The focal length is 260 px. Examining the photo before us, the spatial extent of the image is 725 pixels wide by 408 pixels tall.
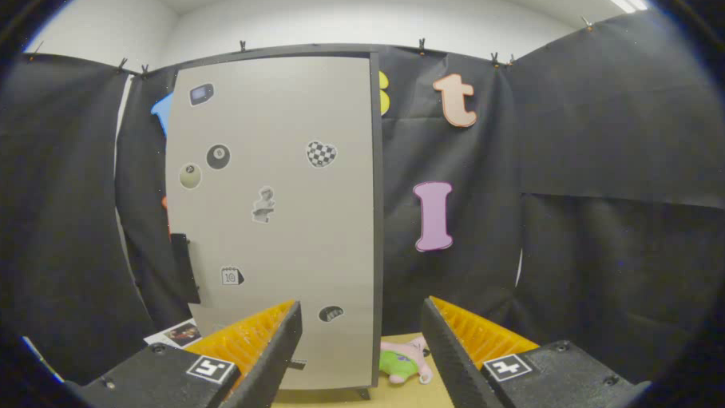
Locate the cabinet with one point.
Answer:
(283, 223)

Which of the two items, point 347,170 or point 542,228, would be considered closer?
point 347,170

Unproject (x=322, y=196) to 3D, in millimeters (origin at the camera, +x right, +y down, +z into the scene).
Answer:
(-63, -13, 408)

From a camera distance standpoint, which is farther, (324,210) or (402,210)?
(402,210)

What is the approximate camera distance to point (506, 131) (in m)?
1.05

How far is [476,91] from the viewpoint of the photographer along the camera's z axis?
3.440 ft

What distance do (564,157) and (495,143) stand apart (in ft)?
1.14

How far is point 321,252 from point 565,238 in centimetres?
97.8

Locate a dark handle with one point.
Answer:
(184,267)

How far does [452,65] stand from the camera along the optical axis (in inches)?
41.09

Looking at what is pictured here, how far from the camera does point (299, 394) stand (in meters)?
0.55

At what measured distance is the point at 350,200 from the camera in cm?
42.2

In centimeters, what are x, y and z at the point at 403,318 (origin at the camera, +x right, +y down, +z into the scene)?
(19.0, 59.4, 106.9)

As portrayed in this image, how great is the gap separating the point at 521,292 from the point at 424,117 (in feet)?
3.42

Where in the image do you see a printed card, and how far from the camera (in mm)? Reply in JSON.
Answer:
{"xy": [179, 332], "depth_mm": 616}

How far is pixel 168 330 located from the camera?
60.4 cm

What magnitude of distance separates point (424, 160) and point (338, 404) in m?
1.04

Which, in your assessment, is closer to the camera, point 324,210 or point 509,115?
point 324,210

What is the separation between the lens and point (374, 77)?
425 millimetres

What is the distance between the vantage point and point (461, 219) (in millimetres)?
1067
